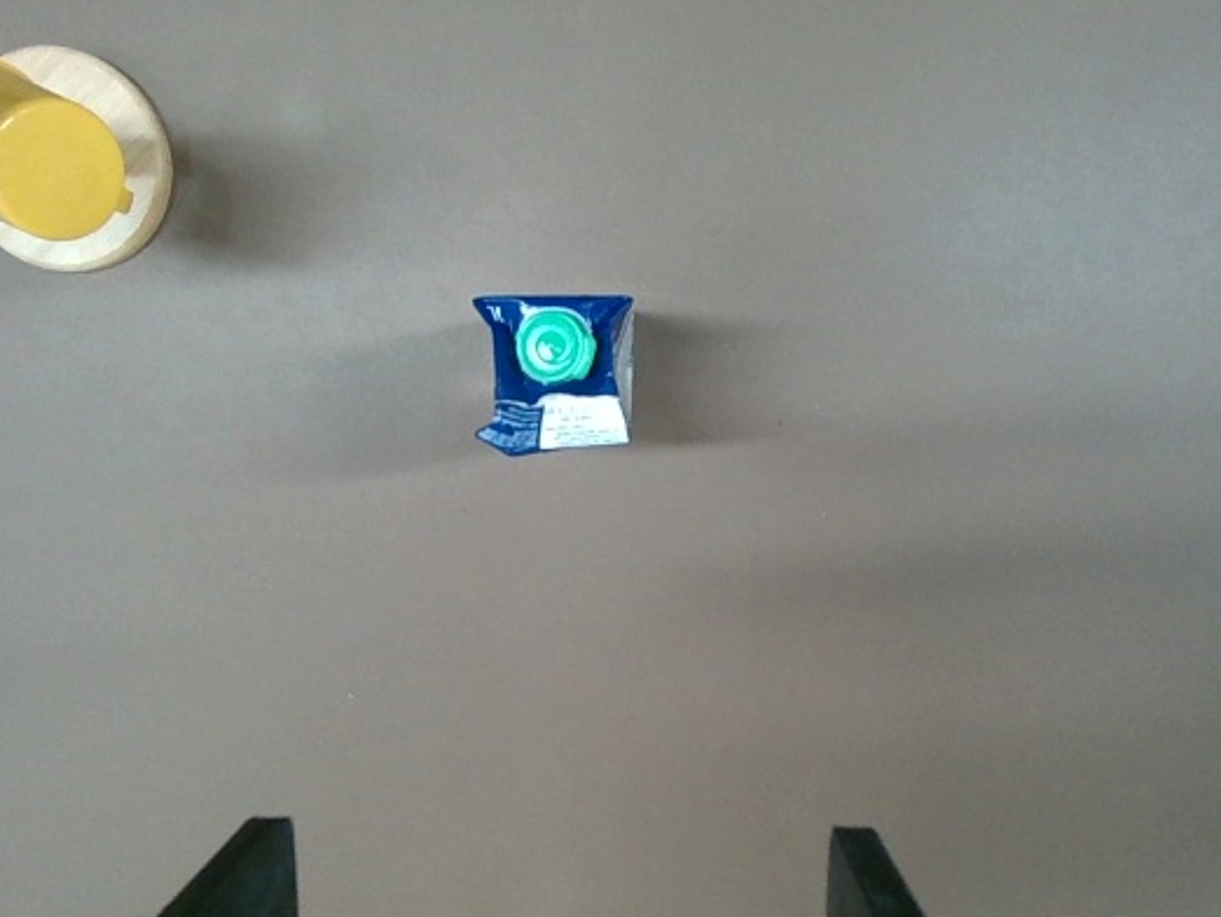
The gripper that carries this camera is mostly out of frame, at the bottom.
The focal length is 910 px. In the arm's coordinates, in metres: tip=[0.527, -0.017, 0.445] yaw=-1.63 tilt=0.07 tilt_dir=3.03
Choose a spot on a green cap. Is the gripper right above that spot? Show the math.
Green cap: at (553, 338)
Going straight down, the gripper lands at: (607, 520)
Gap right in the picture ~ -0.017 m
Gap up in the picture ~ 0.109 m
Picture right, in the arm's axes = (cos(yaw), sin(yaw)) = (cos(-1.63), sin(-1.63)) = (-0.059, -0.998)
Picture up, in the arm's axes = (-sin(yaw), cos(yaw)) = (0.998, -0.059)
Move = gap right * picture right + gap up * picture up = -0.017 * (-0.059, -0.998) + 0.109 * (0.998, -0.059) = (0.110, 0.011) m
New position = tip + move = (0.527, -0.017) + (0.110, 0.011) = (0.637, -0.006) m
Distance to move = sqrt(0.110**2 + 0.011**2) = 0.111 m
Lined up (within 0.02 m)? 0.111 >= 0.02, so no
